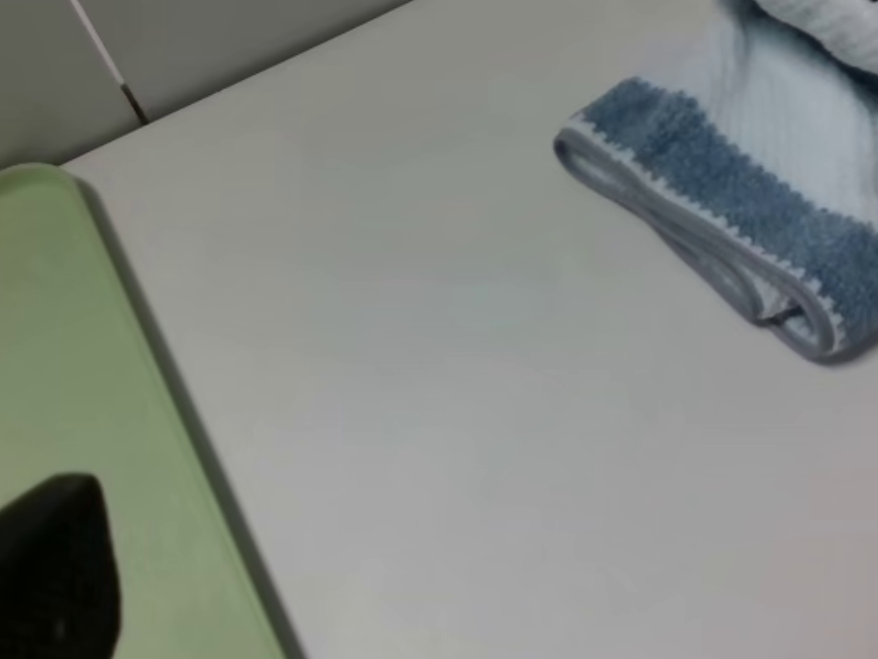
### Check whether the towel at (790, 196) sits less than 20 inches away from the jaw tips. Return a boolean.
True

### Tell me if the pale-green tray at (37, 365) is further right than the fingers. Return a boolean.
False

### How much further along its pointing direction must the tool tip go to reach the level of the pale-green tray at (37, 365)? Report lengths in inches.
Close to 14 inches.

